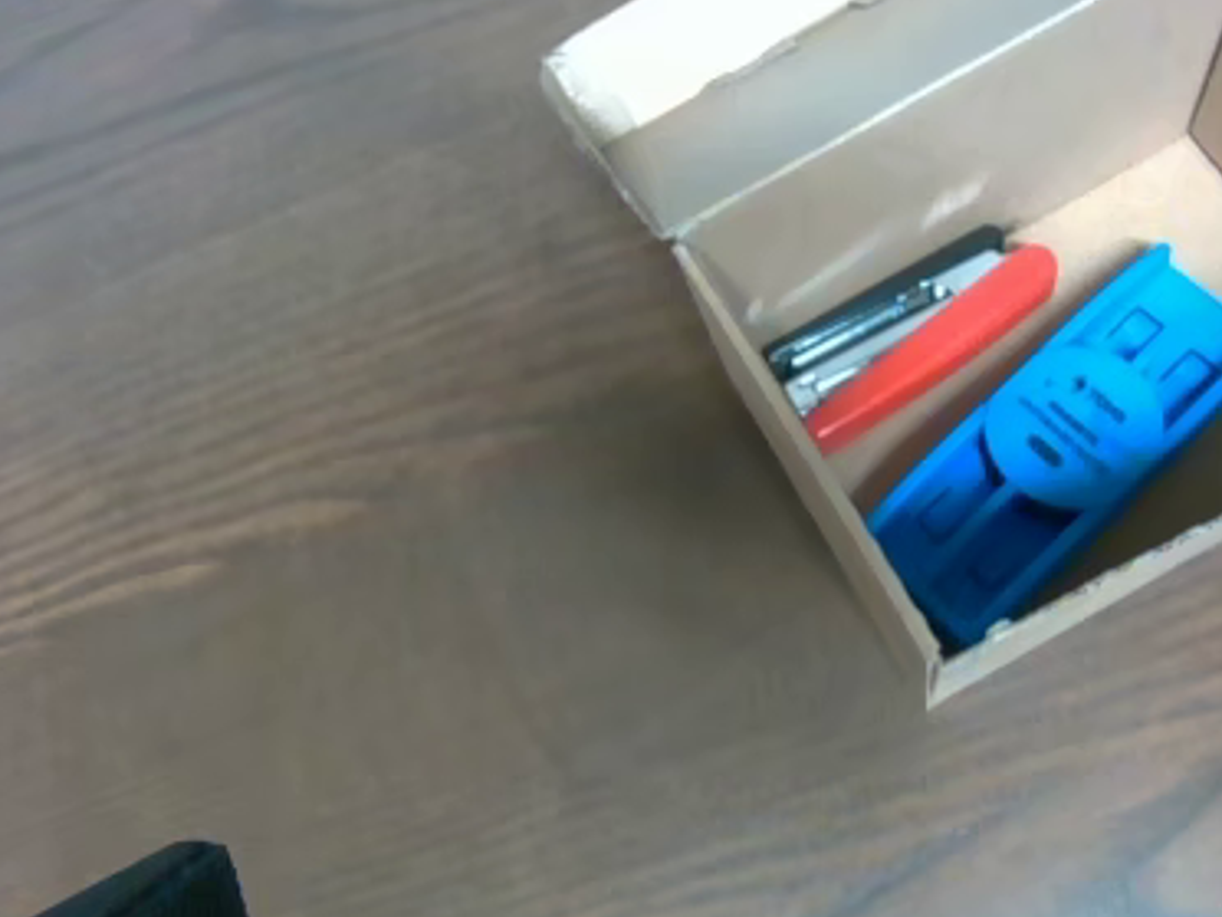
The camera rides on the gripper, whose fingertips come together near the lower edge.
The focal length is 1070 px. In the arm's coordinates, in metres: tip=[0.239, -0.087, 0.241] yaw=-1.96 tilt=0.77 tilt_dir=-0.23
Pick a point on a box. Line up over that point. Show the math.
Box: at (1115, 93)
Spot straight below the gripper: (843, 874)
Error right in the image ~ 0.096 m
Error up in the image ~ 0.238 m
Image right, in the arm's axes = (cos(yaw), sin(yaw)) = (cos(-1.96), sin(-1.96)) = (-0.379, -0.925)
Image up, in the arm's axes = (-sin(yaw), cos(yaw)) = (0.925, -0.379)
Move = error right * image right + error up * image up = 0.096 * (-0.379, -0.925) + 0.238 * (0.925, -0.379) = (0.184, -0.179) m
Goal = tip + move = (0.239, -0.087) + (0.184, -0.179) = (0.423, -0.266) m
Distance to move = sqrt(0.184**2 + (-0.179)**2) = 0.257 m
Lined up to begin with (within 0.02 m)? 0.257 >= 0.02, so no
